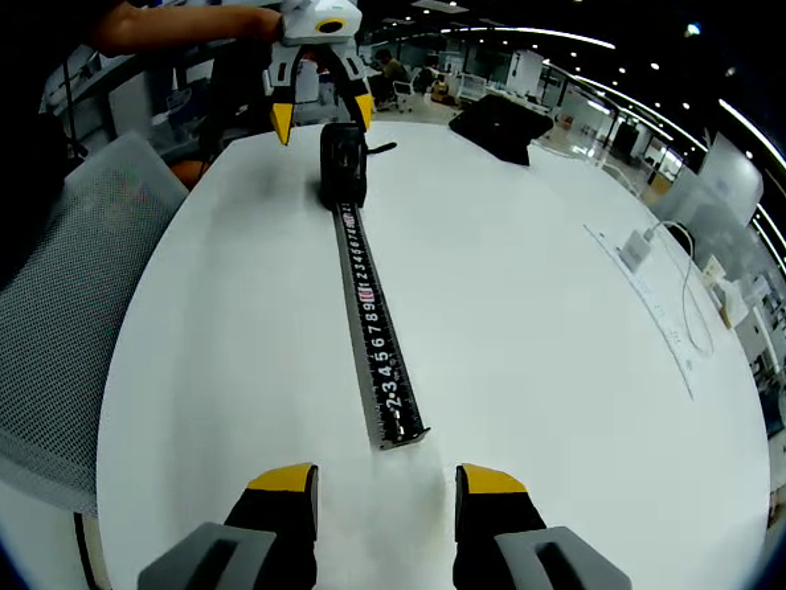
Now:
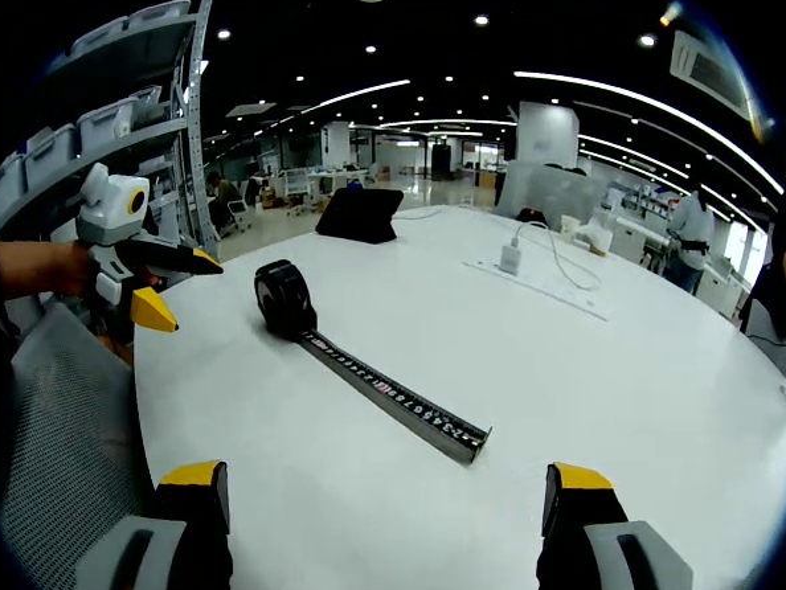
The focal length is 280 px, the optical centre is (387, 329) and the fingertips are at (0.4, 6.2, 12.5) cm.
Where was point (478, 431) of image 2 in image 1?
[418, 420]
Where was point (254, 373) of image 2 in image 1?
[272, 226]
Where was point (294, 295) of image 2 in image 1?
[340, 159]
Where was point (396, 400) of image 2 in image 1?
[364, 317]
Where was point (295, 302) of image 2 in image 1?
[341, 167]
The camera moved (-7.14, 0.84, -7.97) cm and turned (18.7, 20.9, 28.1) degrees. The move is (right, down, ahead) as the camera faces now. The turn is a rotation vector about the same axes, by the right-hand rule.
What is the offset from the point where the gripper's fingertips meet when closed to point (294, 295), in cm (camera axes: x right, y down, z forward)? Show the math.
In image 1: (340, 159)
Lens distortion: too large to triangulate
Depth ≈ 30.3 cm
Right of the camera ≈ -10.5 cm
Down from the camera ≈ -3.9 cm
Offset = (right, down, depth) − fingertips = (-10.5, -3.9, 30.3) − (0.4, 6.2, 12.5) = (-10.9, -10.1, 17.8) cm
Is that point where the fingertips would close? no
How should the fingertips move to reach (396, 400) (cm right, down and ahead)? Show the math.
In image 1: (364, 317)
Lens distortion: small
Without the rotation = (364, 317) rotated by (-18.7, -20.9, -28.1) degrees = (274, 454)
Parallax in x = 274 − 396 = -122 px
Pixels from centre = 274 − 387 = -113 px
Depth = (focal length × move right − pixels from centre × move ahead) / parallax = (280 × (-7.14) − (-113) × (-7.97)) / (-122) = (-1999.2 − 900.61) / (-122) = -2899.81 / (-122) = 23.8 cm
Right of the camera = (x − centre x) × depth / focal length = (396 − 387) × 23.8 / 280 = 0.8 cm
Down from the camera = (y − centre y) × depth / focal length = (400 − 329) × 23.8 / 280 = 6.0 cm
Offset = (right, down, depth) − fingertips = (0.8, 6.0, 23.8) − (0.4, 6.2, 12.5) = (0.4, -0.2, 11.3) cm
Is that point where the fingertips would close? no
